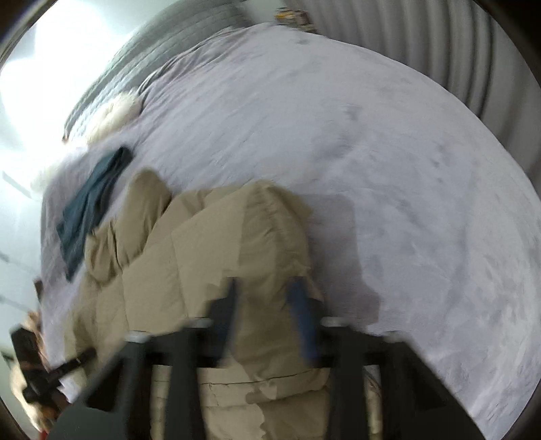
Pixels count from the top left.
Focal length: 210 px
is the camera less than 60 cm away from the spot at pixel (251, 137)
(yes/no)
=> Yes.
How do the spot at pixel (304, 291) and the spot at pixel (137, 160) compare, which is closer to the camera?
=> The spot at pixel (304, 291).
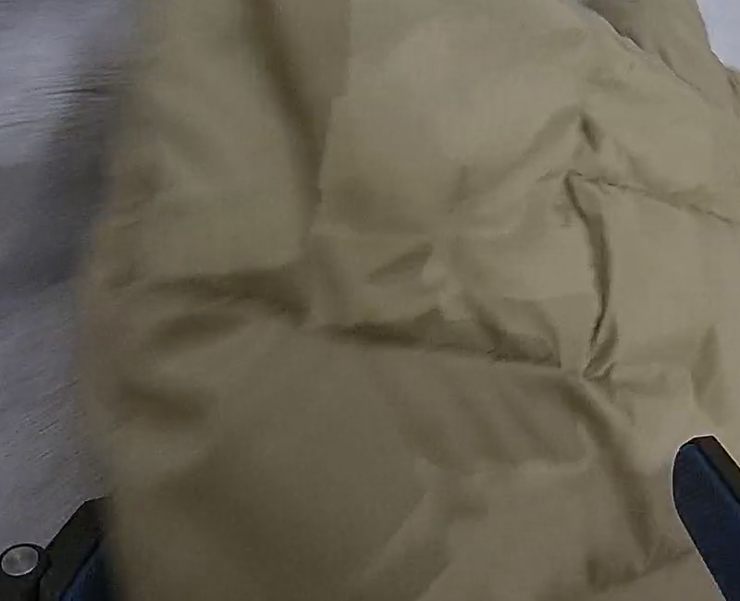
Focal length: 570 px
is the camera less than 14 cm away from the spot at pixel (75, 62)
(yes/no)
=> Yes.
